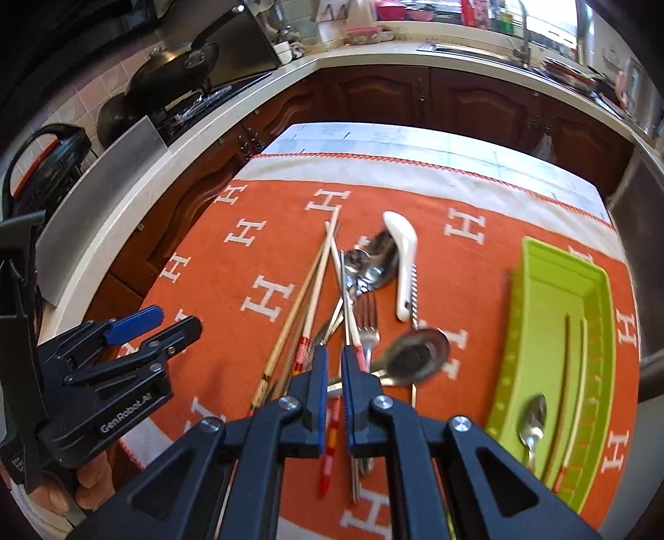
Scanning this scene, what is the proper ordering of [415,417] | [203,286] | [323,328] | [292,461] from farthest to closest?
[203,286] → [323,328] → [292,461] → [415,417]

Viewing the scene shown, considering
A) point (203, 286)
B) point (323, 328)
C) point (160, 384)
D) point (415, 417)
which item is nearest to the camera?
point (415, 417)

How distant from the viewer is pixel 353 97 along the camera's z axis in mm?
670

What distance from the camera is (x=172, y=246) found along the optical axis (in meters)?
0.410

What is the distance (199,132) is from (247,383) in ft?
1.404

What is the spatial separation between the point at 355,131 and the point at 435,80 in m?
0.408

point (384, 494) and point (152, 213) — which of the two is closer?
point (384, 494)

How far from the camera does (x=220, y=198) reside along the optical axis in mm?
372

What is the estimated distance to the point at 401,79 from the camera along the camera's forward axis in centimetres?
55.2

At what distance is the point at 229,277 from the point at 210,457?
255 millimetres

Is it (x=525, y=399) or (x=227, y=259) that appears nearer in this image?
(x=525, y=399)

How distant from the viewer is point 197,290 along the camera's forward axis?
285mm

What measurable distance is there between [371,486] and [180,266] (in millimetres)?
348

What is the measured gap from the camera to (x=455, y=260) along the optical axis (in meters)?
0.239

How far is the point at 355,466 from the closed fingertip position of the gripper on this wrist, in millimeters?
109

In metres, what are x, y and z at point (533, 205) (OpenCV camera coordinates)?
(0.273, -0.110, 0.255)

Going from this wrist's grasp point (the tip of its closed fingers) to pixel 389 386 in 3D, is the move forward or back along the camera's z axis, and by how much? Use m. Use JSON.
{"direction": "forward", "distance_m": 0.062}

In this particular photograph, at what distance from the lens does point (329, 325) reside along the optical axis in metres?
0.226

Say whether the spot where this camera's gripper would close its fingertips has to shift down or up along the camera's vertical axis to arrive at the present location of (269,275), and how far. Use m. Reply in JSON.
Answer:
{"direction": "up", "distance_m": 0.048}

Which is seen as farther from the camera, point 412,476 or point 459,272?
point 459,272

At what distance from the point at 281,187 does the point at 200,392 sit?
0.293 metres

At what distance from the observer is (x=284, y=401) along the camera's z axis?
0.079 meters

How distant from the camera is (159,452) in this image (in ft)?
0.609

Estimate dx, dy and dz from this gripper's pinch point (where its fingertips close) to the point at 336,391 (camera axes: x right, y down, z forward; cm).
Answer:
(0.1, 4.7, 6.0)

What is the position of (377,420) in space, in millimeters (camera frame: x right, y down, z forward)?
(15, 45, 76)

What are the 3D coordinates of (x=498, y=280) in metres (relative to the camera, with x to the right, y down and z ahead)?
(0.167, -0.006, 0.218)

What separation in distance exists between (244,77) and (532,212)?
906mm
